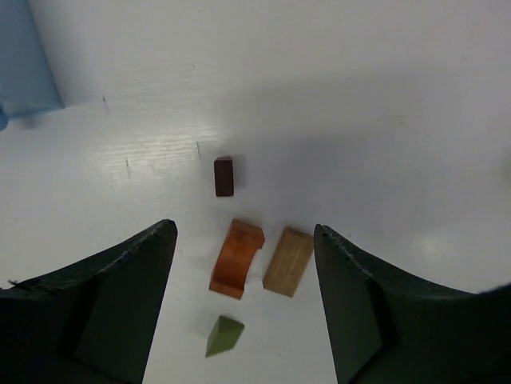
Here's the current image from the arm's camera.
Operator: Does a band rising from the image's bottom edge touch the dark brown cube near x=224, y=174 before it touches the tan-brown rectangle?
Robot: no
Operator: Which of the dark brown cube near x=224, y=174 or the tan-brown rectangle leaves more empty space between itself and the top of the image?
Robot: the tan-brown rectangle
